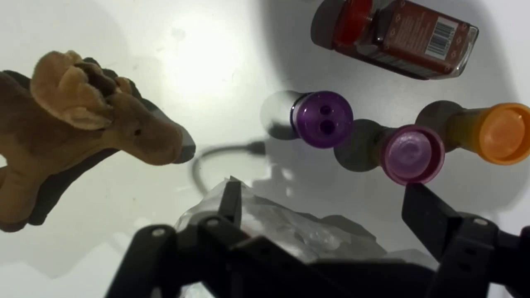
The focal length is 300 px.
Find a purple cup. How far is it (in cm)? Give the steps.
Location: (325, 118)
Opposite edges: (319, 91), (324, 148)
Size in the image = √((324 − 319)² + (148 − 91)²) = 57 px
Actual size ≈ 4.5 cm
Depth = focal length × actual size ÷ size in the image = 300 × 4.5 ÷ 57 = 23.7 cm
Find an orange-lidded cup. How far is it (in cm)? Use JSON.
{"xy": [503, 134], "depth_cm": 25.0}
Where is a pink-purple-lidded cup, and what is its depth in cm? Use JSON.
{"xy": [410, 154], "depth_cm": 25.6}
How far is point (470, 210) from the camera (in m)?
0.315
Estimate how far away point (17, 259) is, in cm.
31.5
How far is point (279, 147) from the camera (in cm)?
30.0
